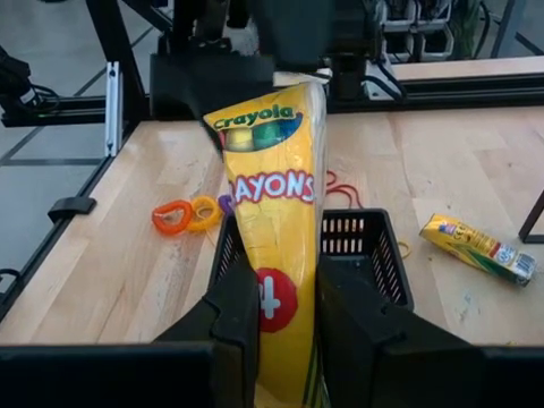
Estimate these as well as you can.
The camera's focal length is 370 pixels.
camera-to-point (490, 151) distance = 494 millimetres.
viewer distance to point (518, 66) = 643 millimetres.
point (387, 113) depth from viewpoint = 590 millimetres.
